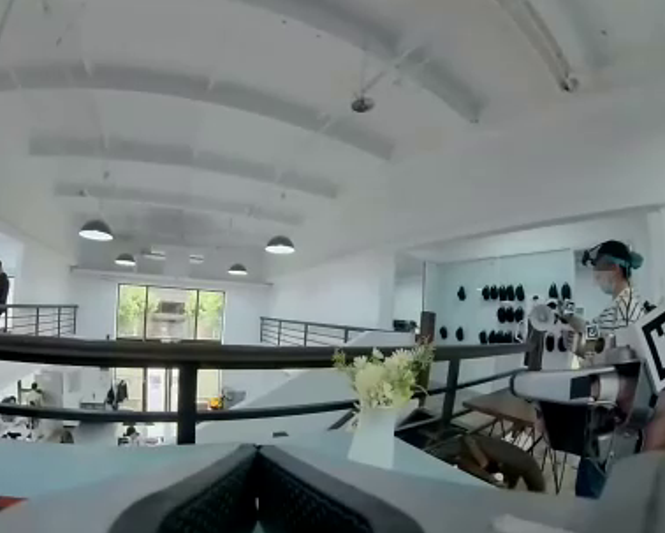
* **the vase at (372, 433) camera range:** 433 mm
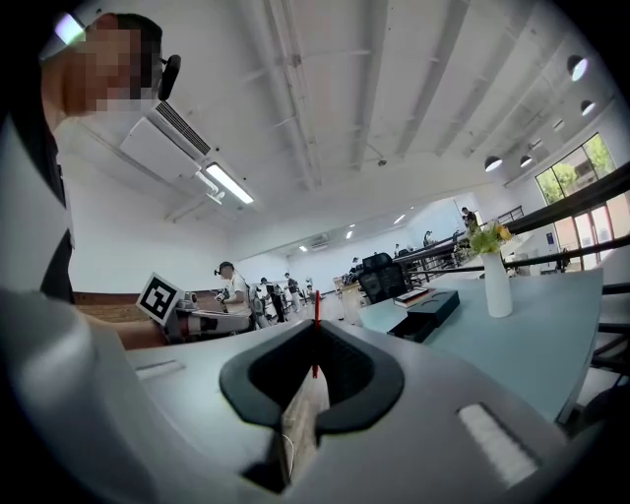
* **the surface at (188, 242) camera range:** 2601 mm
